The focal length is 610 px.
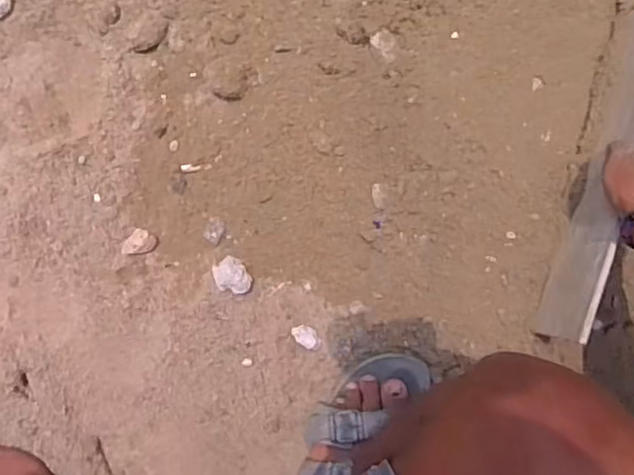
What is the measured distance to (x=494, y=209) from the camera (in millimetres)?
631

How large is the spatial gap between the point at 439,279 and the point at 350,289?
92 mm

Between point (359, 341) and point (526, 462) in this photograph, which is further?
point (359, 341)

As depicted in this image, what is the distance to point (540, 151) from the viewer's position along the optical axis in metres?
0.635

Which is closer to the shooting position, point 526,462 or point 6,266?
point 526,462

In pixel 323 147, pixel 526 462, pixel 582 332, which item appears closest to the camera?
pixel 526 462

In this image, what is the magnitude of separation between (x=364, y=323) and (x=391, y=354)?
0.139 ft

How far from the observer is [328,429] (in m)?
0.614

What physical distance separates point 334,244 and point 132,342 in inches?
9.02

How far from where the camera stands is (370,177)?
596 millimetres

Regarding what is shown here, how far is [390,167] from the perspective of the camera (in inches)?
23.15

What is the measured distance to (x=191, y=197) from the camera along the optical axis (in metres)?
0.630

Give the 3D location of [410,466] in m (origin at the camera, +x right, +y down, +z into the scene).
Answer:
(0.048, 0.118, 0.317)

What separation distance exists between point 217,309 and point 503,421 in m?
0.391

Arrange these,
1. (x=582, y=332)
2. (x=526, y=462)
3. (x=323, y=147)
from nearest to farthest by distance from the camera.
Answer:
(x=526, y=462)
(x=582, y=332)
(x=323, y=147)

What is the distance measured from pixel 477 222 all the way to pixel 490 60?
171 mm

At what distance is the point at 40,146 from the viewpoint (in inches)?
24.14

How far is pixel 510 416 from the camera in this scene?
28.8cm

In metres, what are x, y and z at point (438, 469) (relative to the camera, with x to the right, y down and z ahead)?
(0.059, 0.113, 0.299)

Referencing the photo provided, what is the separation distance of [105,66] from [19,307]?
257 millimetres

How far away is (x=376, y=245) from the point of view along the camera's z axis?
24.18 inches

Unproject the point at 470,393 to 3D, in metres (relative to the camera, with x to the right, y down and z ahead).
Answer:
(0.078, 0.080, 0.314)

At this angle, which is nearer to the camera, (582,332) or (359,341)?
(582,332)
